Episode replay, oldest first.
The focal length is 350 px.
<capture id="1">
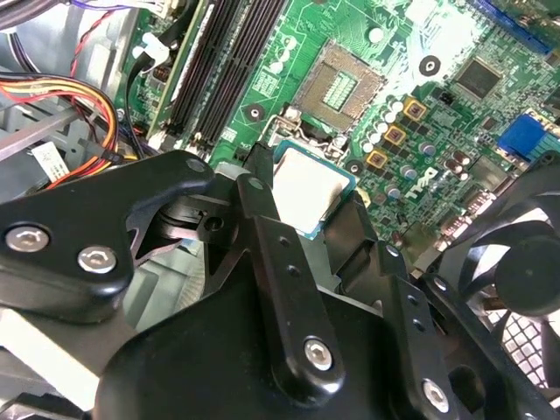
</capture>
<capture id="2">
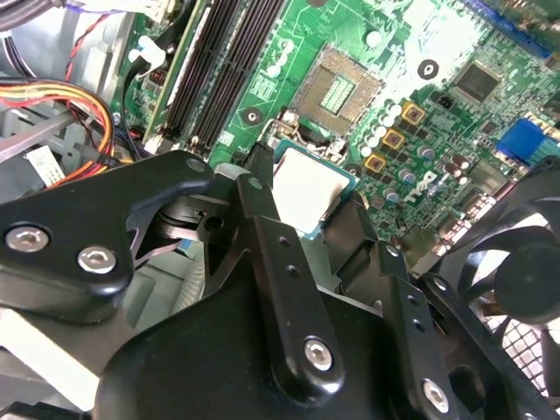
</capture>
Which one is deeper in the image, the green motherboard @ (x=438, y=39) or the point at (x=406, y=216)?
The point at (x=406, y=216)
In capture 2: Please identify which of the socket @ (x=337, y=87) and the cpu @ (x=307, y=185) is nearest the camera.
The cpu
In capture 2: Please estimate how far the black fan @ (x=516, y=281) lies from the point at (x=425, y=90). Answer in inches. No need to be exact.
5 in
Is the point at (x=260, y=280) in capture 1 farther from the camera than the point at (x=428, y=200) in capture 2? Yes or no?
No
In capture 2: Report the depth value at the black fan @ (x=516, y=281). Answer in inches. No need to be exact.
6 in
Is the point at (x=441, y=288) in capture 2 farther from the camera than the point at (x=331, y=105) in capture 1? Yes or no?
No
